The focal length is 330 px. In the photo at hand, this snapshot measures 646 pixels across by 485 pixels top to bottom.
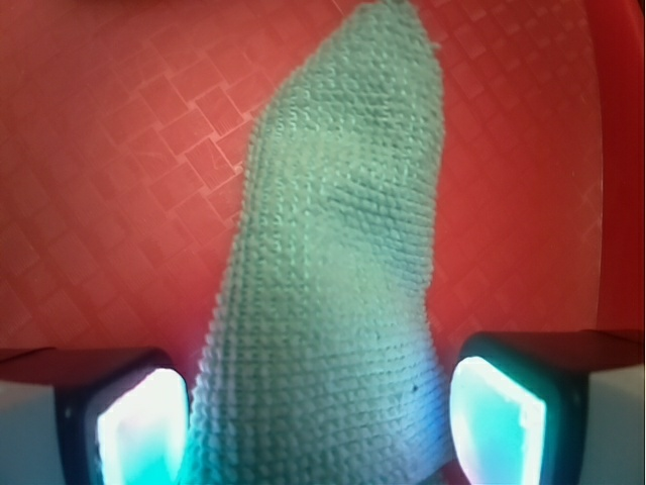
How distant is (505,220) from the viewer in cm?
8.9

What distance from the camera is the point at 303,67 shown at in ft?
0.265

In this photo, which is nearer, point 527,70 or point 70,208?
point 70,208

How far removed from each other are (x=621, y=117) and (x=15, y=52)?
16.6cm

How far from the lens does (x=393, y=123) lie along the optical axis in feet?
0.258

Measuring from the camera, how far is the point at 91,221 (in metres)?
0.069

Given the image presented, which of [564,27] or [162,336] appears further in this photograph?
[564,27]

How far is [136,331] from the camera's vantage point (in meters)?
0.071

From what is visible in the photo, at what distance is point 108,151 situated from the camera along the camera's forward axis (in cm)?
7.0

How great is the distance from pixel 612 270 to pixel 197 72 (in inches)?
4.91

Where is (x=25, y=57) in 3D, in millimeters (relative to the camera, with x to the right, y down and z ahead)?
(-65, -44, 68)

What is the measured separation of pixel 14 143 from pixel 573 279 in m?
0.146

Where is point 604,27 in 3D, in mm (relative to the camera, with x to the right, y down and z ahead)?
(101, -74, 96)

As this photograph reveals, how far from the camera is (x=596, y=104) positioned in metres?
0.097

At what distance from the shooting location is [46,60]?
0.226ft

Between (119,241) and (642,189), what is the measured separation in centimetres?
13.8

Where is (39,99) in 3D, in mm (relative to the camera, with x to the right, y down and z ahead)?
(-59, -33, 68)

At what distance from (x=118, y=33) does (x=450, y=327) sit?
10.7cm

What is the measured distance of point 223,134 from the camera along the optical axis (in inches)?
3.01

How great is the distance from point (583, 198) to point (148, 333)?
4.89 inches
